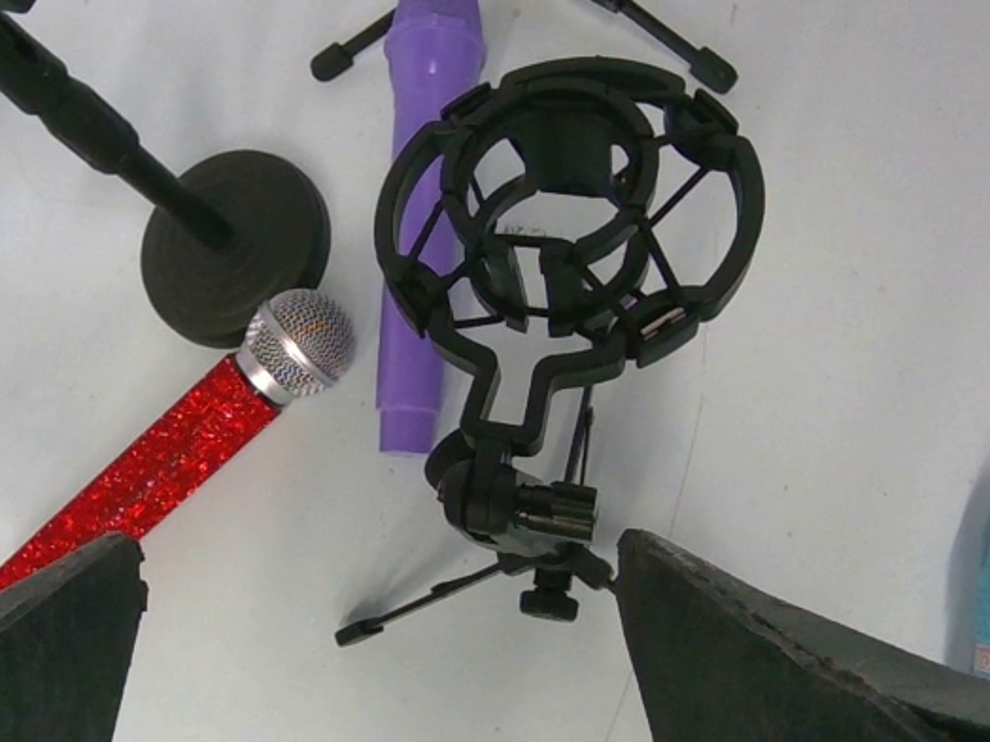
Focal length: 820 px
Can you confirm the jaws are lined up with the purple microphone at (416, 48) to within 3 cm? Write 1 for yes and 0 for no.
0
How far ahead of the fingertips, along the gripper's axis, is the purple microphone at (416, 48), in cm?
31.2
